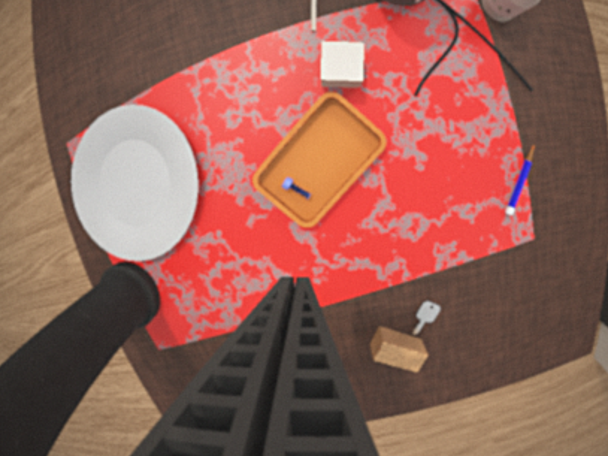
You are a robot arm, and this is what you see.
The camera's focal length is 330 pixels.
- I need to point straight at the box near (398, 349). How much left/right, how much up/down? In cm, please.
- right by 9.7 centimetres, then down by 17.2 centimetres
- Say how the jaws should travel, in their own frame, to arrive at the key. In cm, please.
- right by 13.7 centimetres, then down by 14.6 centimetres, then forward by 23.1 centimetres
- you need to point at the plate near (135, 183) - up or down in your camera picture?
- up
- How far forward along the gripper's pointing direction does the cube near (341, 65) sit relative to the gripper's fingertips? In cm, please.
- 19.8 centimetres
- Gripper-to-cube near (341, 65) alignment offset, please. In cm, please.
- right by 2.7 centimetres, then up by 12.7 centimetres
